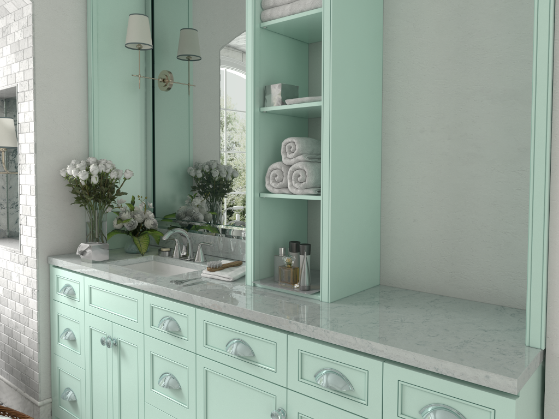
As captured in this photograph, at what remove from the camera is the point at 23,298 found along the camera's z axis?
10.5 feet

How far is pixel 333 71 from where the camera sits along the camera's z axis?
203 centimetres

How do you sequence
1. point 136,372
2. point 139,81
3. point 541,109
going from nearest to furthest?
point 541,109 → point 136,372 → point 139,81

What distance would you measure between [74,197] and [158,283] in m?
1.23

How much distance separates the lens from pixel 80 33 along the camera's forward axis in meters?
3.25

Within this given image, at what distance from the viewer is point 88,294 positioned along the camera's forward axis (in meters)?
2.81

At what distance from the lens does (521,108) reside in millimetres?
1962

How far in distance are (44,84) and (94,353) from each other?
1.70m

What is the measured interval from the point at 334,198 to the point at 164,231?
1793mm

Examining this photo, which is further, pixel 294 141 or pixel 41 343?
pixel 41 343

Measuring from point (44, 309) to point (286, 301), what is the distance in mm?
1883

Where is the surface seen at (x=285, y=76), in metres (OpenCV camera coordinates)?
(0.03, -0.58, 2.49)

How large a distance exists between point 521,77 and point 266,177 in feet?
3.84

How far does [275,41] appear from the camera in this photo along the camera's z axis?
242 cm

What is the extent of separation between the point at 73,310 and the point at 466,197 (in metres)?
2.33

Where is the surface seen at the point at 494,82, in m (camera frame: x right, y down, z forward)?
(0.90, -0.45, 2.02)

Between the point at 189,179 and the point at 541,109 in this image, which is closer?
the point at 541,109

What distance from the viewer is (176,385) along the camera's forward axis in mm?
2293

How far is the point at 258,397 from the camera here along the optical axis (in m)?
1.97

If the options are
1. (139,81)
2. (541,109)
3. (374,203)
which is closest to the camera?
(541,109)

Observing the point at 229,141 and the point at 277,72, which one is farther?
the point at 229,141

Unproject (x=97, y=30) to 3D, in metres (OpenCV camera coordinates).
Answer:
(-1.23, -1.08, 3.29)

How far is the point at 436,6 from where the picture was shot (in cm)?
217
